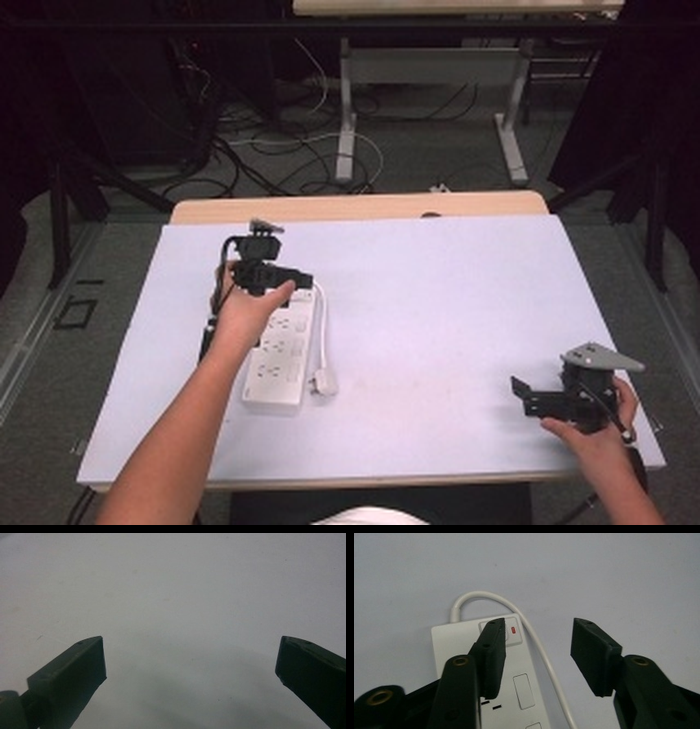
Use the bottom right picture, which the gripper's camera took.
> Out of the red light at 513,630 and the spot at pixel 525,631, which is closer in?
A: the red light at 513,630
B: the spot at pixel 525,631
A
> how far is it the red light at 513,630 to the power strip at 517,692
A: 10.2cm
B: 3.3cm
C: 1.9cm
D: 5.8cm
D
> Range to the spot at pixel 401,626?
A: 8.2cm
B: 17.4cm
B
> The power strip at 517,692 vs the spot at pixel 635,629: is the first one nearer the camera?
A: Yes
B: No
A
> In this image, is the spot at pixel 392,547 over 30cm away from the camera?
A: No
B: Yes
A
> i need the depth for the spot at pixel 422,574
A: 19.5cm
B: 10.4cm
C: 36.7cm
A
